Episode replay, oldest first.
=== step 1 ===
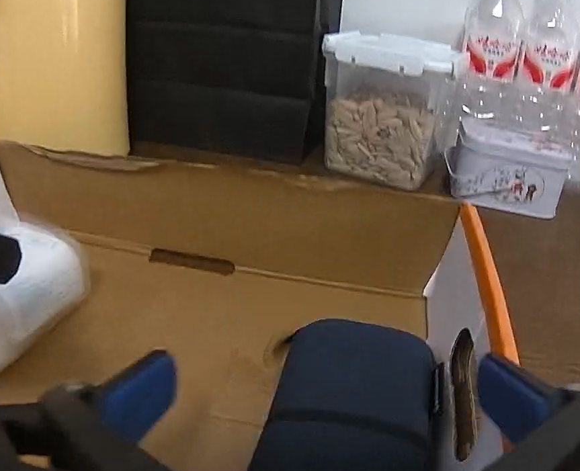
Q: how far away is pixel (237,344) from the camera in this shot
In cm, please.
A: 26.5 cm.
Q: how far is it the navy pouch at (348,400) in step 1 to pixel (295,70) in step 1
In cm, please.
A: 33.5 cm.
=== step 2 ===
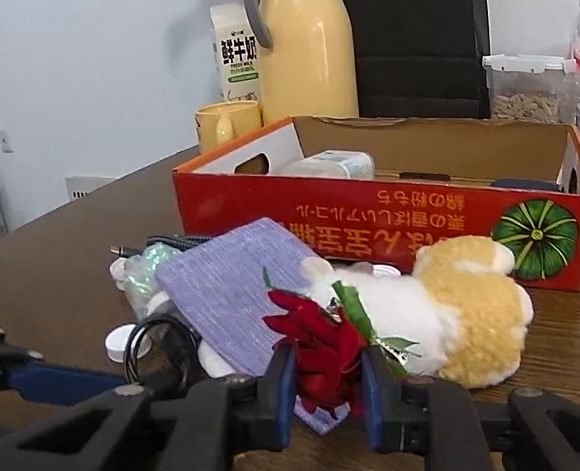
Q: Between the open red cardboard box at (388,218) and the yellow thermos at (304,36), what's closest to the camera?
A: The open red cardboard box.
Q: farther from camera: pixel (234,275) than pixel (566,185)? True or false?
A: False.
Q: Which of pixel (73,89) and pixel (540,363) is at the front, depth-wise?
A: Pixel (540,363).
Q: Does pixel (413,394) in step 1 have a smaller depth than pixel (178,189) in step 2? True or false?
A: True.
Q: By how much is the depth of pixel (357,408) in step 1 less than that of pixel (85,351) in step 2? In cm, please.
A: 12.0 cm.
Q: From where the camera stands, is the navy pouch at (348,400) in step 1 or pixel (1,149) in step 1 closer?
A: The navy pouch at (348,400) in step 1.
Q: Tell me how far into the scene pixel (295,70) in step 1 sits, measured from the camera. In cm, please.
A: 44.7 cm.
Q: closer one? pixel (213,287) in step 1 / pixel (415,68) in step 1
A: Pixel (213,287) in step 1.
